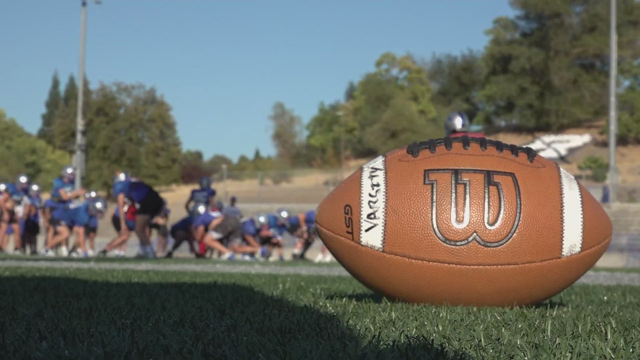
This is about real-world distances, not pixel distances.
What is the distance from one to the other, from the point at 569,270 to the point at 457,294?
26.9 inches

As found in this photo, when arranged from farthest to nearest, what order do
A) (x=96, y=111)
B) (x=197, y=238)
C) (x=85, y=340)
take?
(x=96, y=111) → (x=197, y=238) → (x=85, y=340)

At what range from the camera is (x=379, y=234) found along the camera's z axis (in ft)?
17.0

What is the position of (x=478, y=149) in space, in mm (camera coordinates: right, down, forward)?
(949, -184, 5301)

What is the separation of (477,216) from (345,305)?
3.26 ft

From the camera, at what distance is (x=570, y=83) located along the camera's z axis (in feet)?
221

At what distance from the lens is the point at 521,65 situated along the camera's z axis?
67.1 meters

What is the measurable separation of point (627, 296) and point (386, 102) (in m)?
72.7

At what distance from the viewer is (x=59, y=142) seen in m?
72.4

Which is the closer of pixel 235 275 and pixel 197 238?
pixel 235 275

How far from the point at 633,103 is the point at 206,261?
2274 inches

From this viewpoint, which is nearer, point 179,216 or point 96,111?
point 179,216

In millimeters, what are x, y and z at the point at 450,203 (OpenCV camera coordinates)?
(744, 133, 5027)

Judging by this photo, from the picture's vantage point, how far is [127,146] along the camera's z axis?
58190 millimetres

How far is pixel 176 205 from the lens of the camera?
167ft

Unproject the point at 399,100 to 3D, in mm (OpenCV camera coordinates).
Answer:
(6226, -6225, 69562)

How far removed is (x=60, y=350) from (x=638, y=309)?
4040 mm

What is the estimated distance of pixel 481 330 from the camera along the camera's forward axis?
4172mm

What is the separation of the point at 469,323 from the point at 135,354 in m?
1.89

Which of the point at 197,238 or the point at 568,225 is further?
the point at 197,238

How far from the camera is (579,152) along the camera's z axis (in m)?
63.8

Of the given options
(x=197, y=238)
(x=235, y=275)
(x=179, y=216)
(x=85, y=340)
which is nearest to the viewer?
(x=85, y=340)

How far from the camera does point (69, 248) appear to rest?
22.2m
